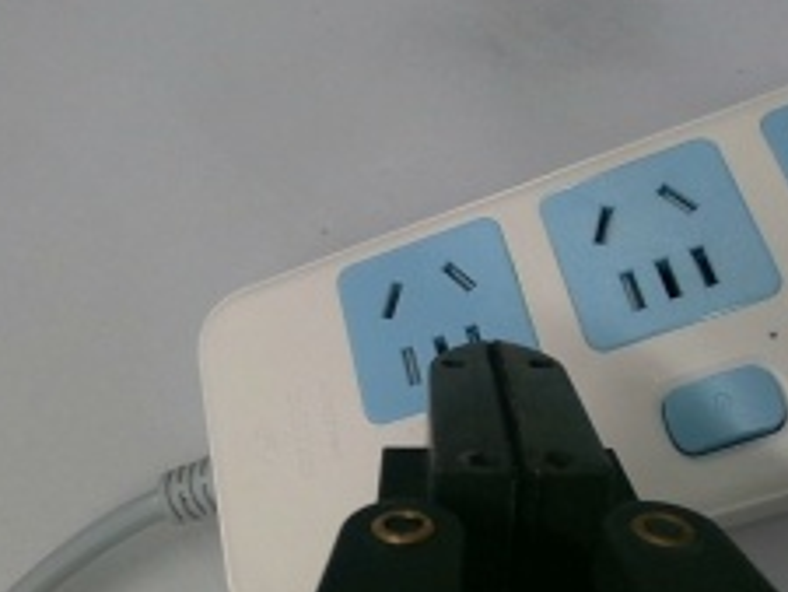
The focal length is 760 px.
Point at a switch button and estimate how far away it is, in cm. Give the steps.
Location: (726, 411)
Endpoints: (666, 429), (782, 390)
Apparent span = sqrt((782 - 666)^2 + (429 - 390)^2) = 122 px
True span: about 1.9 cm
Depth = focal length * true span / apparent span = 760 * 1.9 / 122 = 11.8 cm
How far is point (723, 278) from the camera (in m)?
0.130
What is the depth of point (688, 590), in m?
0.061
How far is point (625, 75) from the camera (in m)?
0.182
